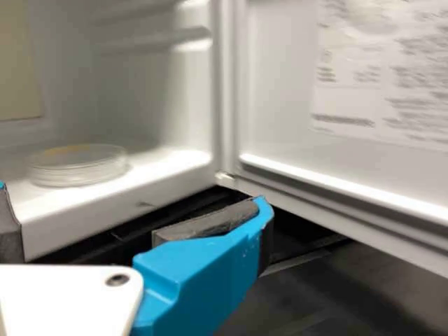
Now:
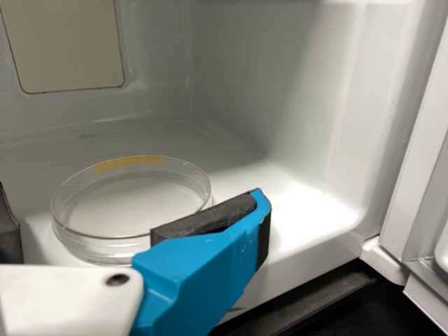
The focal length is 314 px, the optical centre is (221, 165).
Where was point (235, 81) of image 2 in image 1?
[131, 101]
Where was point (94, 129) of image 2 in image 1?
[24, 149]
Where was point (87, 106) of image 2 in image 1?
[15, 132]
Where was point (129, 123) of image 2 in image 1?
[52, 143]
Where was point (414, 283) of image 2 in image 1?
[241, 182]
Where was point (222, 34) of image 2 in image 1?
[117, 72]
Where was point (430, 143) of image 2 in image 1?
[227, 108]
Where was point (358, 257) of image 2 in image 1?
[217, 184]
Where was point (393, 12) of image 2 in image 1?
[199, 51]
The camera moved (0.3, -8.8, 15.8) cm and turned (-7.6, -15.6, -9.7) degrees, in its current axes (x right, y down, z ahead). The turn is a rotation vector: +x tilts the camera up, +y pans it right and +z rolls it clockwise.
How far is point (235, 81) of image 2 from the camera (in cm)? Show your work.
Same point in image 1: (131, 101)
Lens distortion: small
Without the rotation = (131, 101) rotated by (7.6, 15.6, 9.7) degrees = (232, 52)
Shift in y = 52 - 81 = -29 px
Pixels from centre = 52 - 165 = -113 px
Depth = (focal length · move down - pixels from centre · move ahead) / shift = (314 · (-8.8) - (-113) · 15.8) / (-29) = (-2763.2 - (-1785.4)) / (-29) = -977.8 / (-29) = 33.7 cm
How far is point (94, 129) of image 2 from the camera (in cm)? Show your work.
Same point in image 1: (24, 149)
Lens distortion: small
Without the rotation = (24, 149) rotated by (7.6, 15.6, 9.7) degrees = (133, 88)
Shift in y = 88 - 129 = -41 px
Pixels from centre = 88 - 165 = -77 px
Depth = (focal length · move down - pixels from centre · move ahead) / shift = (314 · (-8.8) - (-77) · 15.8) / (-41) = (-2763.2 - (-1216.6)) / (-41) = -1546.6 / (-41) = 37.7 cm
